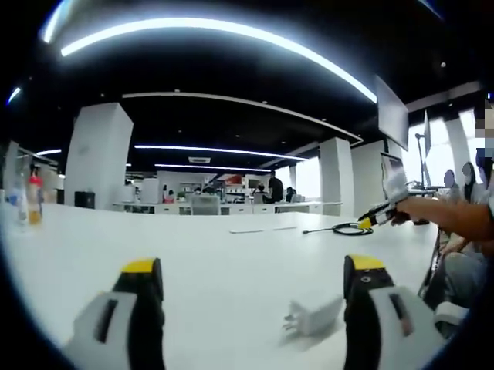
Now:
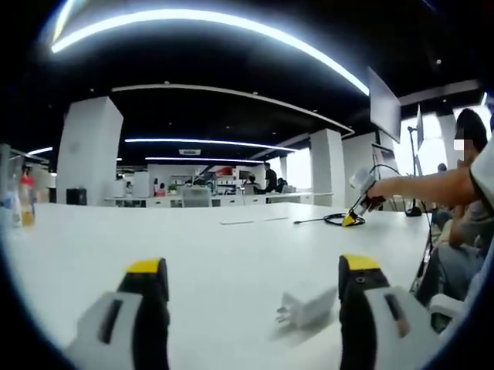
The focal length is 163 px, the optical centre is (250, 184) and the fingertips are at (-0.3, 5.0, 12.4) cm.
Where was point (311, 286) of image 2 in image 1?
[318, 294]
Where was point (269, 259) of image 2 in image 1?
[277, 268]
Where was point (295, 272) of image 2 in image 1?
[302, 281]
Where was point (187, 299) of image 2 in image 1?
[190, 304]
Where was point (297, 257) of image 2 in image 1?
[305, 267]
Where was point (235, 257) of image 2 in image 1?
[242, 265]
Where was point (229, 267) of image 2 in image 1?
[236, 275]
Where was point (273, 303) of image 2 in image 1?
[280, 311]
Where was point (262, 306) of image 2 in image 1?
[269, 314]
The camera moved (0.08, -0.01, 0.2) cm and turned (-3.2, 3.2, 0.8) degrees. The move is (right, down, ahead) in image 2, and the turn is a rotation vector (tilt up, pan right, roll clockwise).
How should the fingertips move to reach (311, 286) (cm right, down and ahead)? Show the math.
Match in image 1: (318, 294)
Lens distortion: too large to triangulate
Depth by eye ≈ 12.4 cm
Right of the camera ≈ 5.7 cm
Down from the camera ≈ 9.6 cm
From the fingertips = (right, down, depth) - fingertips = (5.7, 9.6, 12.4) - (-0.3, 5.0, 12.4) = (6.0, 4.6, 0.0) cm
Is that point where the fingertips would close? no
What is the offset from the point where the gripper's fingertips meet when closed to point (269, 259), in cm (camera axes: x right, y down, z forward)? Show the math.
Match in image 1: (277, 268)
Lens distortion: small
With the camera's turn undone = (277, 268) rotated by (3.2, -3.2, -0.8) degrees = (268, 256)
Disparity in y = 256 - 259 = -3 px, too small to triangulate
Depth by eye ≈ 28.2 cm
Right of the camera ≈ 3.6 cm
Down from the camera ≈ 14.0 cm
From the fingertips = (right, down, depth) - fingertips = (3.6, 14.0, 28.2) - (-0.3, 5.0, 12.4) = (3.9, 9.0, 15.8) cm
Is that point where the fingertips would close? no
